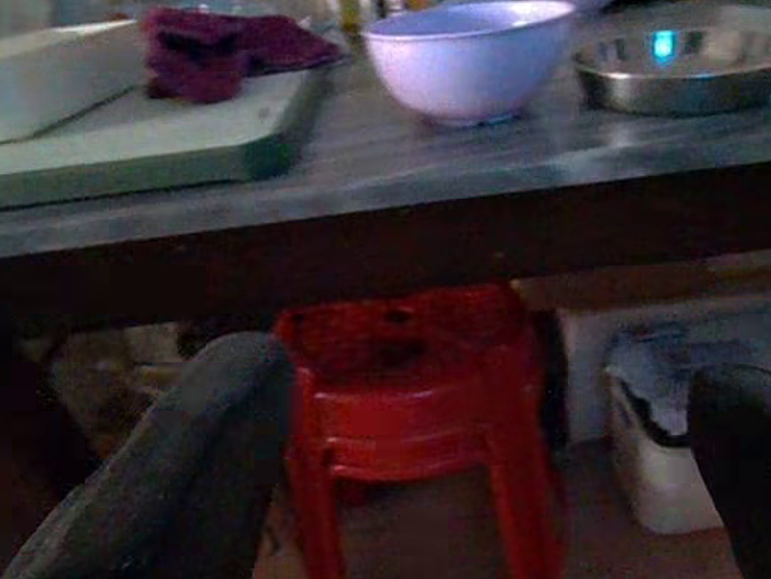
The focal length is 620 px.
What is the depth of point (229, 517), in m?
0.073
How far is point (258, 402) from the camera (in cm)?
8.3
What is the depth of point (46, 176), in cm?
37.1
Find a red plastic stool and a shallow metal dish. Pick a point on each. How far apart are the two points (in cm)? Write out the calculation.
Red plastic stool: at (420, 387), depth: about 61.7 cm
Shallow metal dish: at (676, 64), depth: about 45.9 cm
Gap across the image: about 32.4 cm
Depth gap = 61.7 - 45.9 = 15.8 cm
Total distance = sqrt(gap across the image^2 + depth gap^2) = sqrt(32.4^2 + 15.8^2) = 36.0 cm
